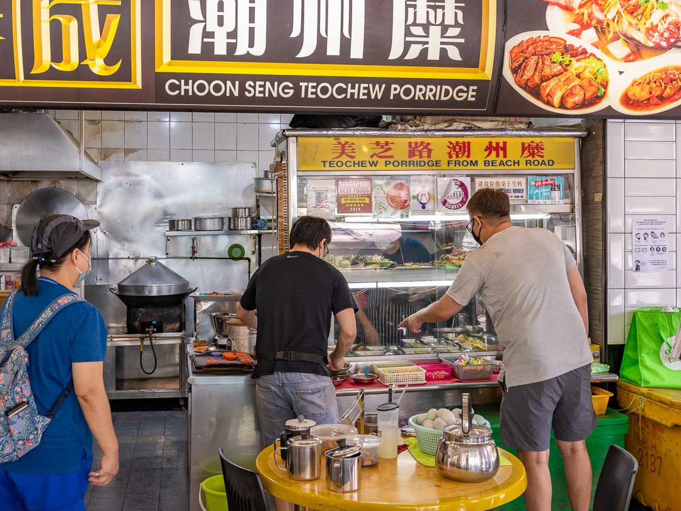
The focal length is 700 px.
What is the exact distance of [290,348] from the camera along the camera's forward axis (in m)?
3.87

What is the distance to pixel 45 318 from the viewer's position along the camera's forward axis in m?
2.69

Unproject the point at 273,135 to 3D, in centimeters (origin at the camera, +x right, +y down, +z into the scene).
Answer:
(-83, -148, 866)

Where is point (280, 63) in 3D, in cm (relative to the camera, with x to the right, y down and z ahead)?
(-32, -103, 375)

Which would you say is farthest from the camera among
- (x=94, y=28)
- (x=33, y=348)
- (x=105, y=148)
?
(x=105, y=148)

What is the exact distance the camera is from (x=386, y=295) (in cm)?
516

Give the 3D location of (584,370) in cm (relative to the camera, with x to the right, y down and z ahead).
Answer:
(130, 61, 373)

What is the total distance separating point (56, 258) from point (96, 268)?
5.85 m

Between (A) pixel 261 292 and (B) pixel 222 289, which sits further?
(B) pixel 222 289

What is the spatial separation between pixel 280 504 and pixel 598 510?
1.72 m

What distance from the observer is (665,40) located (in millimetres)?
4121

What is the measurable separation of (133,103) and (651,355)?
12.0 feet

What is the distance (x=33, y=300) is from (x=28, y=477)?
26.6 inches

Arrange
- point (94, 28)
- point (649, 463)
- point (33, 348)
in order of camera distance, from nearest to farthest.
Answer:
1. point (33, 348)
2. point (94, 28)
3. point (649, 463)

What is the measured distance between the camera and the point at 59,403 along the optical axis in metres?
2.73

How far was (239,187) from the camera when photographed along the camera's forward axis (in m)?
8.55

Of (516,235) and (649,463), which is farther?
(649,463)

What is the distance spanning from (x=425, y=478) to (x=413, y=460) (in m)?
0.23

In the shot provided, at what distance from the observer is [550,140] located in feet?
16.6

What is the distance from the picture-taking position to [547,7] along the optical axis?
12.9 ft

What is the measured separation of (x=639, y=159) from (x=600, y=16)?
1293 millimetres

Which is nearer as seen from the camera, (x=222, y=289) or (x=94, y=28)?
(x=94, y=28)

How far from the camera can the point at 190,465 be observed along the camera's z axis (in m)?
4.45
